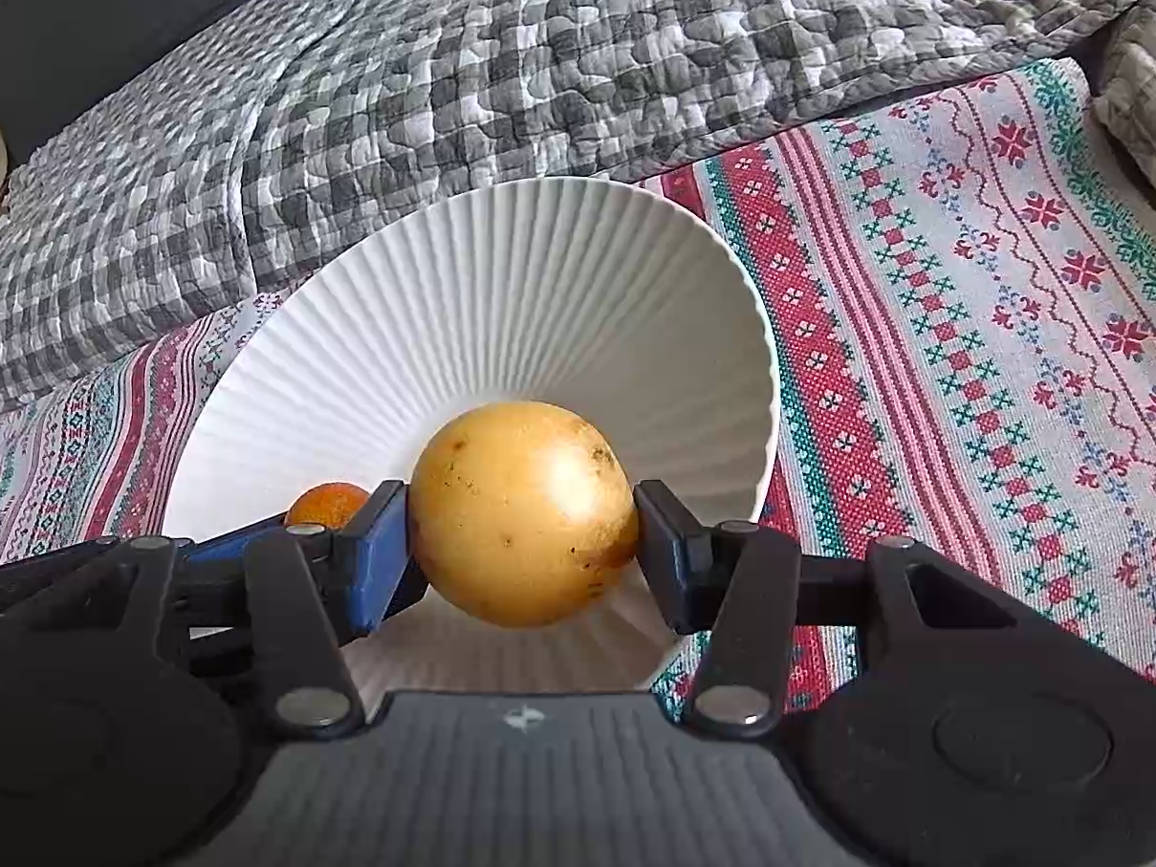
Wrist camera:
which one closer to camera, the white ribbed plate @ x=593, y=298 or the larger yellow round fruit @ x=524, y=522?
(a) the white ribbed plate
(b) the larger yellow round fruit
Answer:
b
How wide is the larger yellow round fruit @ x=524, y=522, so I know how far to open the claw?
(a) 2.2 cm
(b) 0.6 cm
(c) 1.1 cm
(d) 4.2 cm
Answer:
d
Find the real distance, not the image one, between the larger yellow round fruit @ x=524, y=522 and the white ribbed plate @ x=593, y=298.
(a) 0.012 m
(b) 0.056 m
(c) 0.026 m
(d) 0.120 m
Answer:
d
